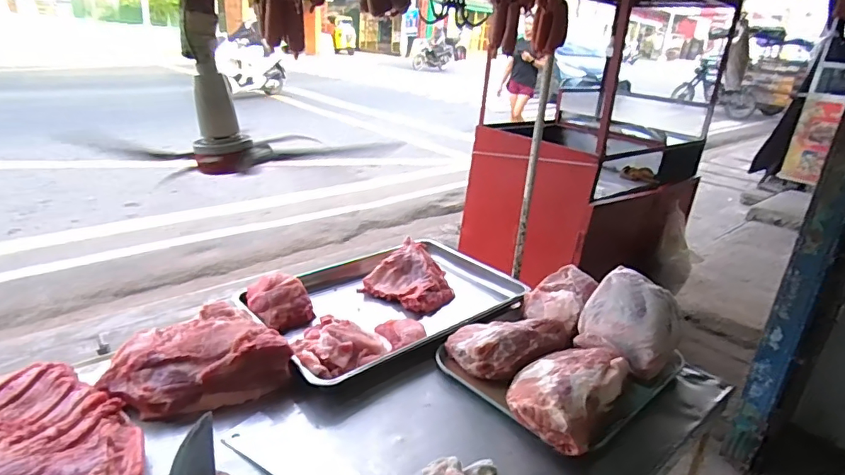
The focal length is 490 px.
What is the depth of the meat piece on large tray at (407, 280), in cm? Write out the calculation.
Endpoints: (364, 293), (420, 242)
Real size ≈ 18.4 cm
Apparent size = √((420 − 364)² + (293 − 242)²) = 76 px
Distance from the camera = focal length × real size / apparent size = 490 × 18.4 / 76 = 118.6 cm
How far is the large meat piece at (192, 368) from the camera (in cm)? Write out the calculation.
Endpoints: (118, 397), (277, 331)
Real size ≈ 29.7 cm
Apparent size = √((277 − 118)² + (397 − 331)²) = 172 px
Distance from the camera = focal length × real size / apparent size = 490 × 29.7 / 172 = 84.6 cm
